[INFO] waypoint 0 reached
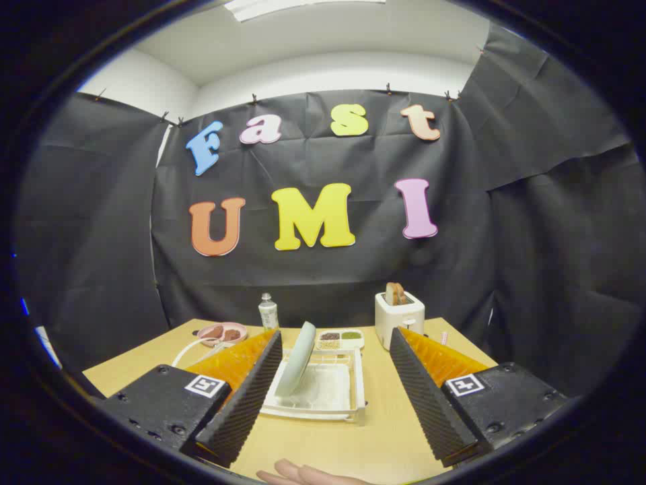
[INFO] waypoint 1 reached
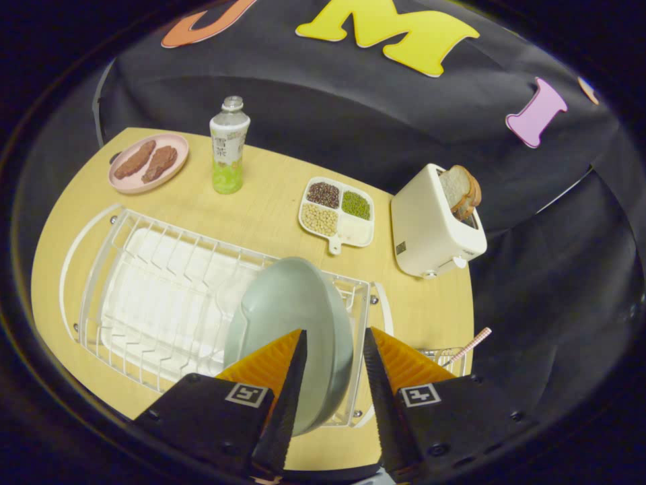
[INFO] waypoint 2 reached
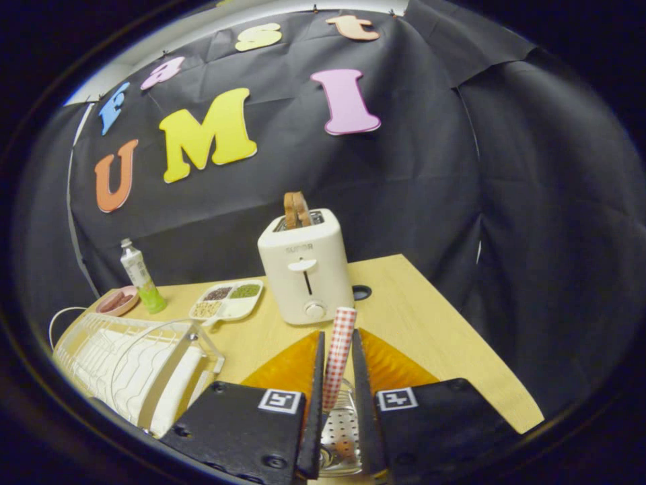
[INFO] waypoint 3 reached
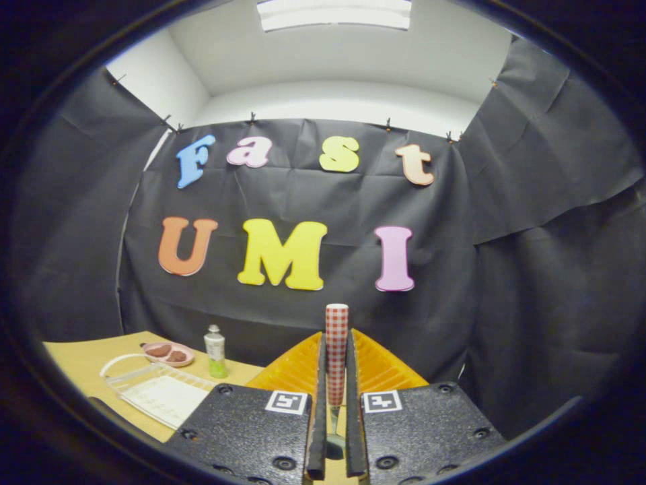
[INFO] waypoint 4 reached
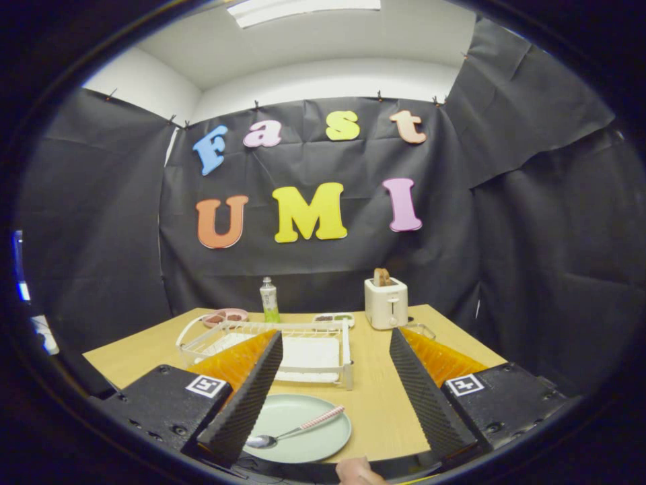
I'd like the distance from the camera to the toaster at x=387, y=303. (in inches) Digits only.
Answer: 25.4
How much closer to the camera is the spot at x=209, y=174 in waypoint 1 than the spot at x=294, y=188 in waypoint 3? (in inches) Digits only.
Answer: 20.3
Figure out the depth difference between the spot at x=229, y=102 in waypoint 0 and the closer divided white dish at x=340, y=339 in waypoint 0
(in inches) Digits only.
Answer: 13.2
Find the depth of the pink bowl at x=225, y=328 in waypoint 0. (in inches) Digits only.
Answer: 28.7
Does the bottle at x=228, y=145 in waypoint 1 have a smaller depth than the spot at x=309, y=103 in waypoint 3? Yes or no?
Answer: Yes.
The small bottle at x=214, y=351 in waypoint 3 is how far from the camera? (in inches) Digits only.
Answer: 20.1
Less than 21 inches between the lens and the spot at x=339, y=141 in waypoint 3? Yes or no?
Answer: No.
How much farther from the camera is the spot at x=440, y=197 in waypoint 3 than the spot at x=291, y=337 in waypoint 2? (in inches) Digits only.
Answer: 24.1
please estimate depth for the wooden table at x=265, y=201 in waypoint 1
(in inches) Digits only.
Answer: 17.0
